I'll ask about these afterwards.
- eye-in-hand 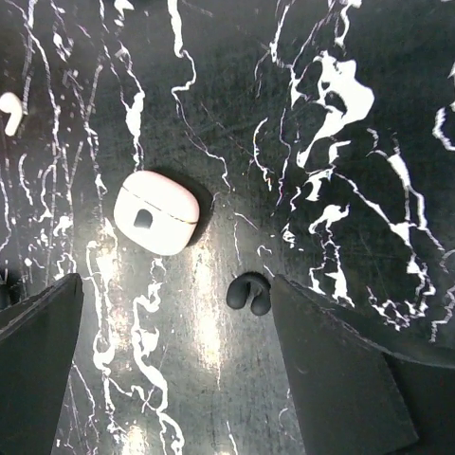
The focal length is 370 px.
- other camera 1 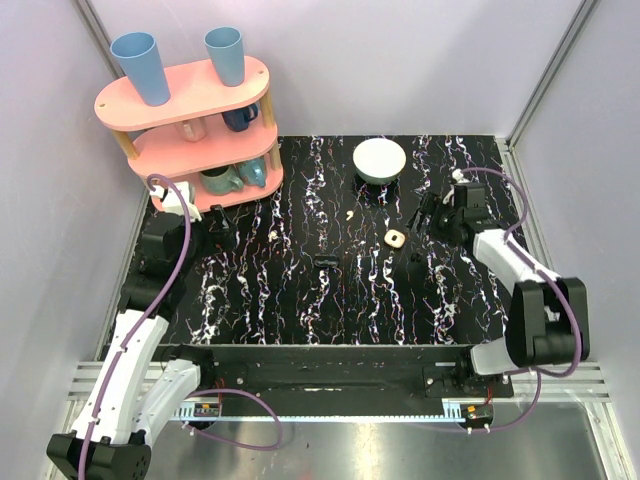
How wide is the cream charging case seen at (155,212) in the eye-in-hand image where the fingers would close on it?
0.053 meters
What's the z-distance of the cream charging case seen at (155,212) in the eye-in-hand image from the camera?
0.221 meters
